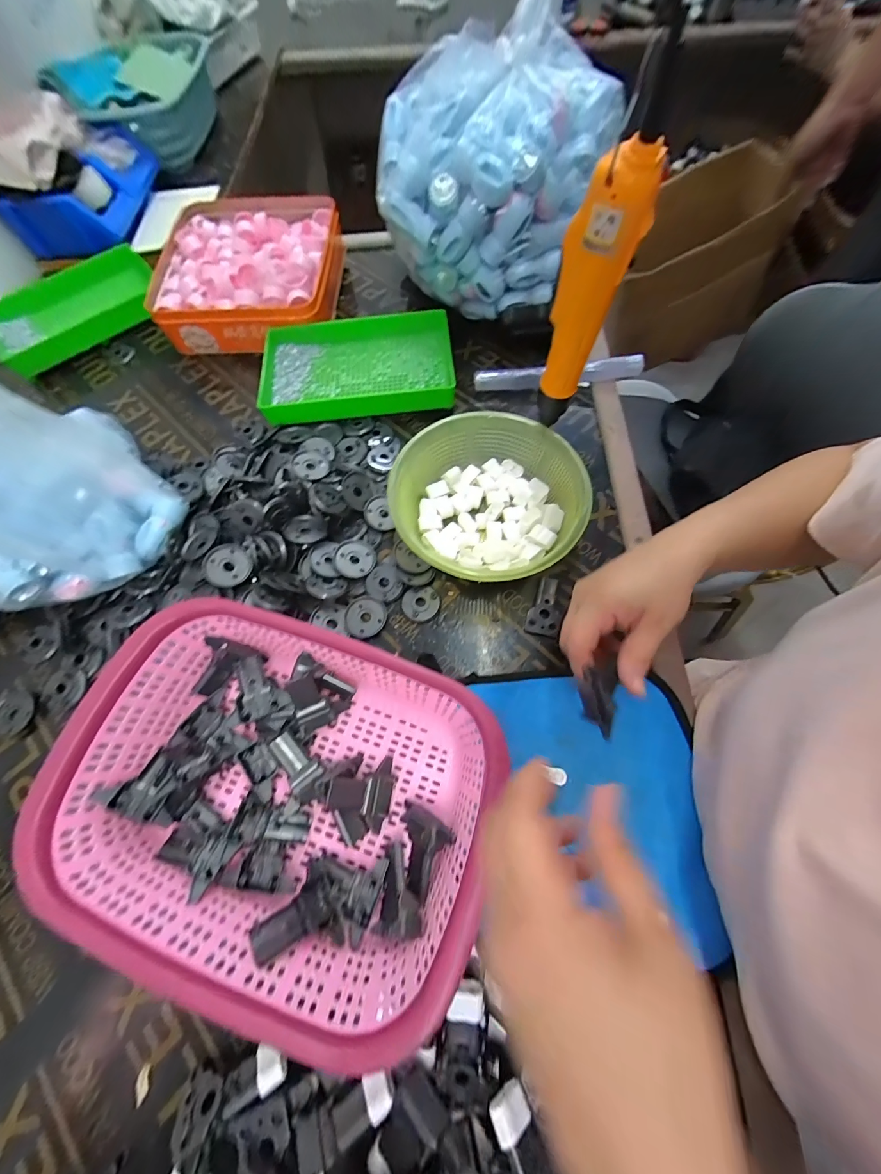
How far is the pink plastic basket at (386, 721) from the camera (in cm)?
30.2
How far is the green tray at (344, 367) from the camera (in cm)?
51.2
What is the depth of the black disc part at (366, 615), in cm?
39.5
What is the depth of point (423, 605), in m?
0.398
